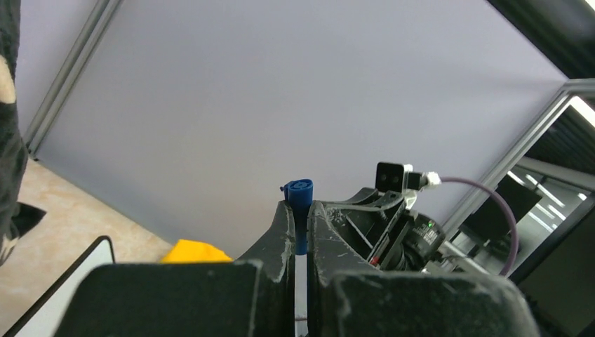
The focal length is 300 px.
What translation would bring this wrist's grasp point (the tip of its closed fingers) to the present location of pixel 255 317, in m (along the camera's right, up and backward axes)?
(-0.005, 0.003, 0.117)

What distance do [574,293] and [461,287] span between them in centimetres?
542.5

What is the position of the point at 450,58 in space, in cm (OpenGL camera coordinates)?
(37.1, 27.4, -75.2)

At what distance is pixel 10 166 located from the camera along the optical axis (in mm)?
331

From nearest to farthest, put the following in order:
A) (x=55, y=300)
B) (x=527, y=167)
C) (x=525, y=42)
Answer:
(x=55, y=300) → (x=525, y=42) → (x=527, y=167)

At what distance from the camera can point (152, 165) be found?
79.1cm

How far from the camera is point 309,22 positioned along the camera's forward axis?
72.0 centimetres

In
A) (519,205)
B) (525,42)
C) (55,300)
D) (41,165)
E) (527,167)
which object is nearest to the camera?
(55,300)

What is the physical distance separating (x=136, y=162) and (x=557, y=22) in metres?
2.878

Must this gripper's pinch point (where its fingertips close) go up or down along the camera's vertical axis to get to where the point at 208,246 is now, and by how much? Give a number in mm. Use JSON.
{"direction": "down", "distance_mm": 168}

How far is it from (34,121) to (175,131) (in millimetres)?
329

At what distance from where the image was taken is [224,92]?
753 millimetres

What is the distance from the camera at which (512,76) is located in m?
0.767

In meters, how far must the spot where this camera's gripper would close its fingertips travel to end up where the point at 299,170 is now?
0.659

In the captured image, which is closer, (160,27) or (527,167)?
(160,27)

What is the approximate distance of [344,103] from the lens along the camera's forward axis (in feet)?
2.526

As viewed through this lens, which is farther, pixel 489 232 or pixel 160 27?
pixel 489 232

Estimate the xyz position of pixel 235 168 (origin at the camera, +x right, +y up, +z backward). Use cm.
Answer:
(-17.7, -0.1, -80.1)

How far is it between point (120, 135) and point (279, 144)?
0.407m

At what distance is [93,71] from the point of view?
72.8 centimetres

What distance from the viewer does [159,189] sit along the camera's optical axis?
0.807m

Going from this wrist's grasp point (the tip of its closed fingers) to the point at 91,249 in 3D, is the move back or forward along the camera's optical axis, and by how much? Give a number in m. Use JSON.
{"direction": "forward", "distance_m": 0.201}

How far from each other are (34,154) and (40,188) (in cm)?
18.1

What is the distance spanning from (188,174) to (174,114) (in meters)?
0.159

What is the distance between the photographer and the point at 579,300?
12.467 ft

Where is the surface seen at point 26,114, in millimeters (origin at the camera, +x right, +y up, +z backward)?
(-637, 124, -691)
